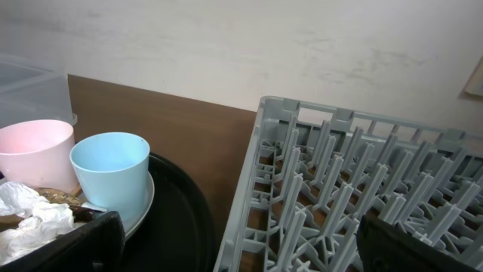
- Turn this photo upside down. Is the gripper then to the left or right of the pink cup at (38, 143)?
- left
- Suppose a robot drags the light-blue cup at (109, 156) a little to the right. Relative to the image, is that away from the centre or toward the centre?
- toward the centre
